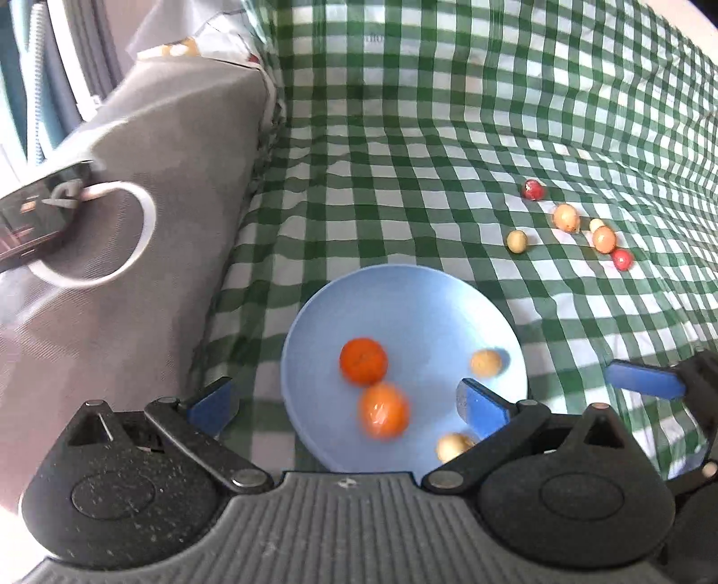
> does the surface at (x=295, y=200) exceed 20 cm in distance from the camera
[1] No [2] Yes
2
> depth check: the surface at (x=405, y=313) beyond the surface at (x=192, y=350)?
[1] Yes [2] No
1
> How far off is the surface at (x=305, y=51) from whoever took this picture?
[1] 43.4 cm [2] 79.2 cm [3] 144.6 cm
1
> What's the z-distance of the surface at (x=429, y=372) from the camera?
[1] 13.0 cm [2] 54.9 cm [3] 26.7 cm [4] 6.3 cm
3
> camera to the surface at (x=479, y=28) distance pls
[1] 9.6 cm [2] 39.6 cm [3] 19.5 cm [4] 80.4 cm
2
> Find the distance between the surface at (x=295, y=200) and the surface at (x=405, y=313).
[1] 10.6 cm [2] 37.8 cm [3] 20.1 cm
3
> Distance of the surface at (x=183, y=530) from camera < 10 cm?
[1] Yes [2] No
1
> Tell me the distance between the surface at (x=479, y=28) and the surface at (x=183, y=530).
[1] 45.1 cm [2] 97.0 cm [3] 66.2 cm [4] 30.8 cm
3
